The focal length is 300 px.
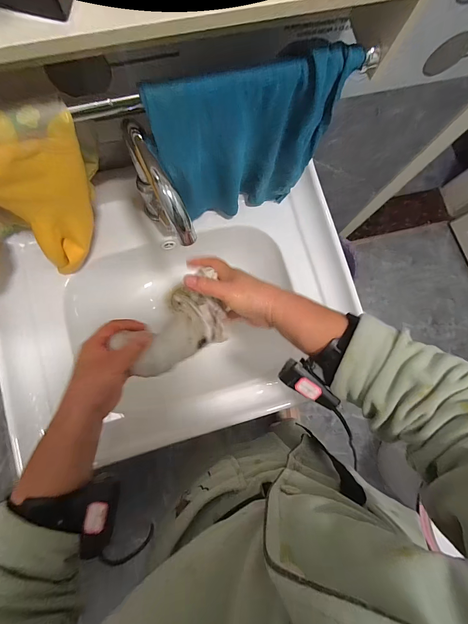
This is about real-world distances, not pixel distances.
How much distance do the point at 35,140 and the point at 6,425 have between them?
1.379ft

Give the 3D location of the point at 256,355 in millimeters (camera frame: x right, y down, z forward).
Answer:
(48, 90, 616)

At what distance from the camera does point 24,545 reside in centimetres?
27.3

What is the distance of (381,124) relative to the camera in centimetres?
59.9

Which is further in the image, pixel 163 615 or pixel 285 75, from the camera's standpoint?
pixel 285 75

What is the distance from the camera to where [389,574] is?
163 mm

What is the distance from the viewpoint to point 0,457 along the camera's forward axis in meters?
0.443

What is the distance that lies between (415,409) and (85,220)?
1.582 ft

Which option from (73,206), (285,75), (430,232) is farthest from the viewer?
(430,232)

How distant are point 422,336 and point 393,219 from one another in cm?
54.6

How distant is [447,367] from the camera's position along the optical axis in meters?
0.273

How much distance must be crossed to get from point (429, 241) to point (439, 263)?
112 millimetres

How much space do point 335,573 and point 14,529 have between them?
0.283m

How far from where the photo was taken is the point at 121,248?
0.578 m

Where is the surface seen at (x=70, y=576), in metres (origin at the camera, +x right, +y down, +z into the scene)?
(-0.164, 0.265, 0.295)

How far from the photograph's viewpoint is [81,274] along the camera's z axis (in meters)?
0.544

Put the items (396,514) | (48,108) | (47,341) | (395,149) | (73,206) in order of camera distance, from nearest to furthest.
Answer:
1. (48,108)
2. (73,206)
3. (396,514)
4. (47,341)
5. (395,149)

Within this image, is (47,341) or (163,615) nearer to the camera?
(163,615)

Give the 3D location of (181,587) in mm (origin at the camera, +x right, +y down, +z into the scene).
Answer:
(-35, 182, 195)

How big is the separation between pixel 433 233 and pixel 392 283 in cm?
29.1

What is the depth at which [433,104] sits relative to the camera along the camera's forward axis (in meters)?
0.573

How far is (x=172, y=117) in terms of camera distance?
0.319 meters

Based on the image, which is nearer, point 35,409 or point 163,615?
point 163,615
